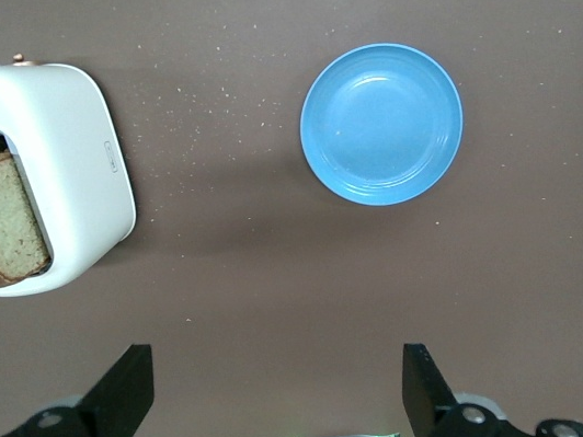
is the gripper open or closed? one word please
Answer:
open
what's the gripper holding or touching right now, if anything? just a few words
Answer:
nothing at all
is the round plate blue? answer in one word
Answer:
yes
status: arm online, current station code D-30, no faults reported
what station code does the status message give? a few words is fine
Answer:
station code D-30
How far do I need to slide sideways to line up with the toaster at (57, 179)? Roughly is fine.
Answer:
left: 22 cm
